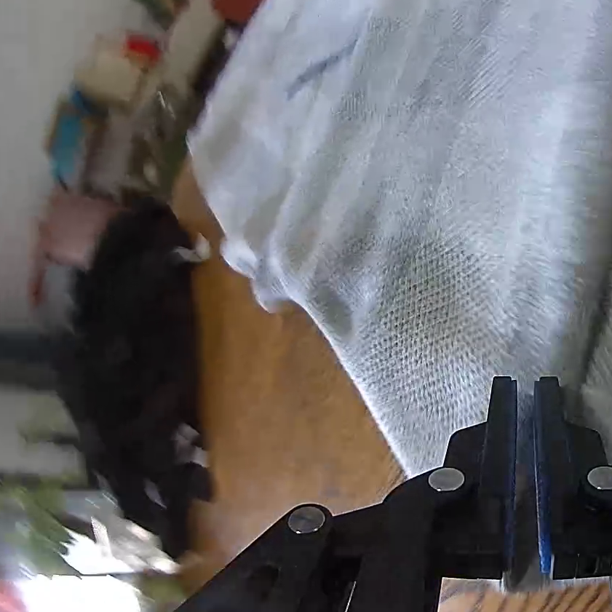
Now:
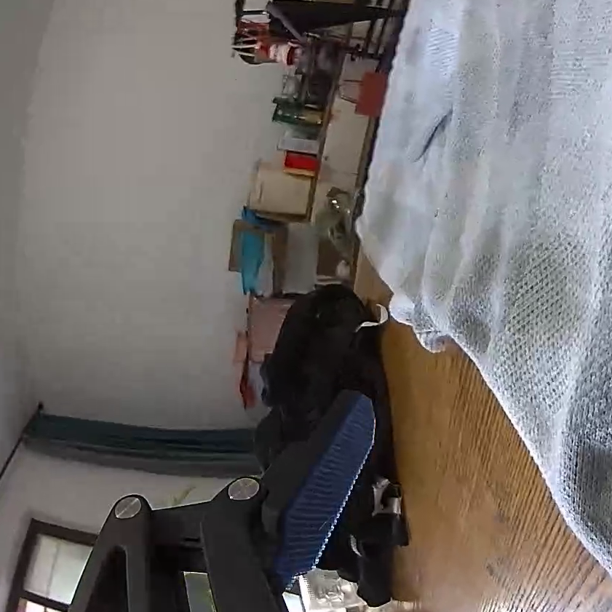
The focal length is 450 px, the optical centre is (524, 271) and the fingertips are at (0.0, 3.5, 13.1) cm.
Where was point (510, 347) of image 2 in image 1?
[384, 342]
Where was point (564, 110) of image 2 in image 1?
[484, 113]
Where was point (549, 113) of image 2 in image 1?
[465, 108]
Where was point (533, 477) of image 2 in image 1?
[374, 461]
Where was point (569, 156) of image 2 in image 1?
[479, 164]
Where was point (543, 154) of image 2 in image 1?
[448, 150]
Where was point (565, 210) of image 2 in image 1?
[463, 217]
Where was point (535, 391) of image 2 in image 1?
[406, 391]
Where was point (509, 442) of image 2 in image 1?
[349, 422]
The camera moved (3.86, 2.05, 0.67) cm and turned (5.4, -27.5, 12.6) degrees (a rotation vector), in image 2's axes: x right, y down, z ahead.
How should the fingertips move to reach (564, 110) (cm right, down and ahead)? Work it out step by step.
Same point in image 1: (484, 113)
Lens distortion: small
Corrected for the turn = (484, 113) rotated by (-5.4, 27.5, -12.6) degrees = (674, 140)
Shift in x = 674 - 564 = 110 px
Pixels from centre = 674 - 524 = 150 px
Depth = (focal length · move right - pixels from centre · move ahead) / shift = (450 · 3.86 - 150 · 0.67) / 110 = (1737 - 100.5) / 110 = 1636.5 / 110 = 14.9 cm
Right of the camera ≈ 1.4 cm
Down from the camera ≈ -5.6 cm
Offset = (right, down, depth) - fingertips = (1.4, -5.6, 14.9) - (0.0, 3.5, 13.1) = (1.4, -9.1, 1.8) cm
Is that point where the fingertips would close? no
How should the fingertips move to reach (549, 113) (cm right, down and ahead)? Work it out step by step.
Same point in image 1: (465, 108)
Lens distortion: small
Corrected for the turn = (465, 108) rotated by (-5.4, 27.5, -12.6) degrees = (654, 143)
Shift in x = 654 - 549 = 105 px
Pixels from centre = 654 - 524 = 130 px
Depth = (focal length · move right - pixels from centre · move ahead) / shift = (450 · 3.86 - 130 · 0.67) / 105 = (1737 - 87.1) / 105 = 1649.9 / 105 = 15.7 cm
Right of the camera ≈ 0.9 cm
Down from the camera ≈ -5.8 cm
Offset = (right, down, depth) - fingertips = (0.9, -5.8, 15.7) - (0.0, 3.5, 13.1) = (0.9, -9.3, 2.6) cm
Is that point where the fingertips would close? no
